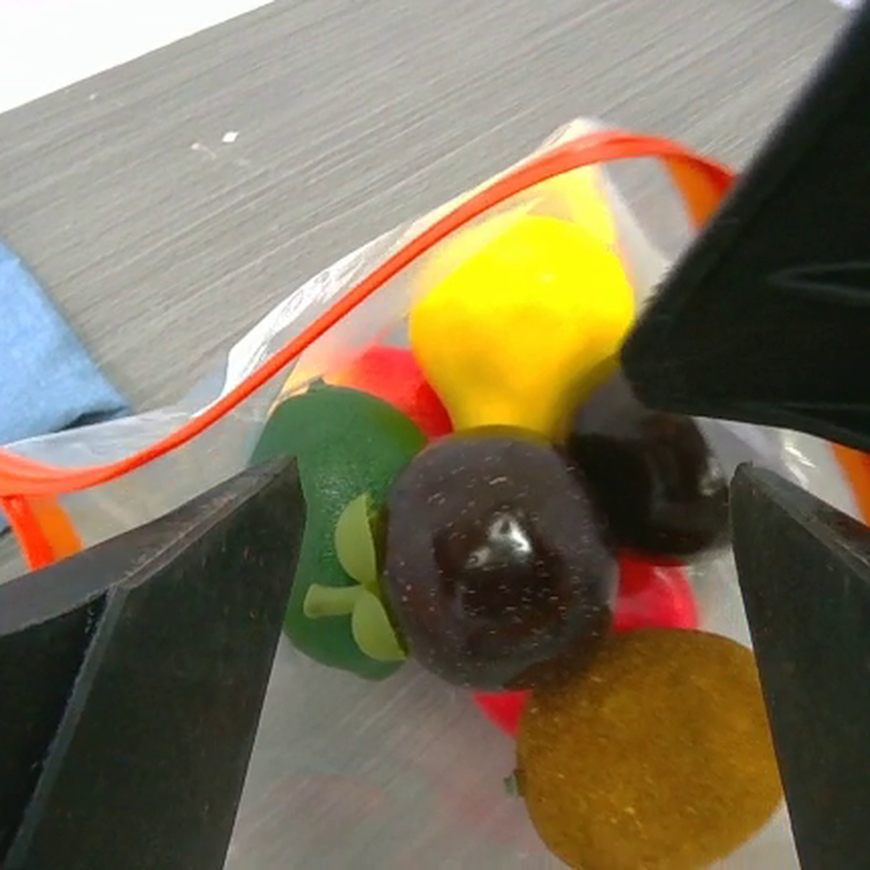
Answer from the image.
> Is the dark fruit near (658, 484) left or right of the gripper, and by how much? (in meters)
Right 0.033m
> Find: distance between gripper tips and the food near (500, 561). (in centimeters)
2.6cm
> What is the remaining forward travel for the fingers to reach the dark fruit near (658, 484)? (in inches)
0.7in
